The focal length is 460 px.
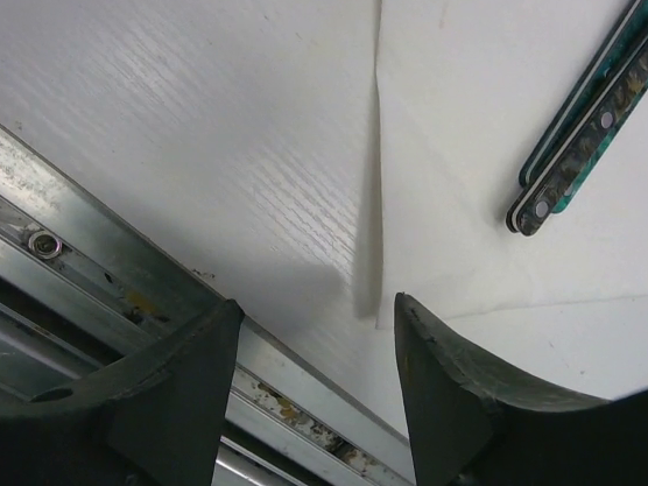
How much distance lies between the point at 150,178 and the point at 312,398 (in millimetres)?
94

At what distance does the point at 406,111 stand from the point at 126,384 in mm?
127

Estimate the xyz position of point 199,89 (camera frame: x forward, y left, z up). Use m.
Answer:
(0.136, 0.036, 0.045)

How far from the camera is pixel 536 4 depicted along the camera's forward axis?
7.06 inches

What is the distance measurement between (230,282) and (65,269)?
47mm

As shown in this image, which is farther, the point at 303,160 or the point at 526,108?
the point at 526,108

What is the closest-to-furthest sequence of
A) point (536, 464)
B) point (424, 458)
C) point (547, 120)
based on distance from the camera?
point (536, 464)
point (424, 458)
point (547, 120)

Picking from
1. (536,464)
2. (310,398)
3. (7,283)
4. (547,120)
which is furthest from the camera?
(547,120)

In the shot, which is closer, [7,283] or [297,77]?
[7,283]

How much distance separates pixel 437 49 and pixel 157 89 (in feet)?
0.320

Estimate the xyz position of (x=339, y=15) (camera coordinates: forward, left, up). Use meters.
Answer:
(0.149, -0.005, 0.074)

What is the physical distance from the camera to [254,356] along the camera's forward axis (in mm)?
156

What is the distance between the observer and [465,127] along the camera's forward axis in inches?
6.87

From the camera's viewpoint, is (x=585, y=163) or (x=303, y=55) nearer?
(x=303, y=55)

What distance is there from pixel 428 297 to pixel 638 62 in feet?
0.417

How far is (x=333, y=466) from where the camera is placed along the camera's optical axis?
0.175 m

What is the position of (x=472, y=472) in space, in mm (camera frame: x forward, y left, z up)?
(68, -22, -34)

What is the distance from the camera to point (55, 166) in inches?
4.90

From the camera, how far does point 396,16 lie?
15.6cm

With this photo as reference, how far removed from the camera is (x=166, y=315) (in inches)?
5.64

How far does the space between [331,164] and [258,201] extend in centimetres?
2.8

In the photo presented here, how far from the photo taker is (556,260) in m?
0.205

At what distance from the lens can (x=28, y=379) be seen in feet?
0.423
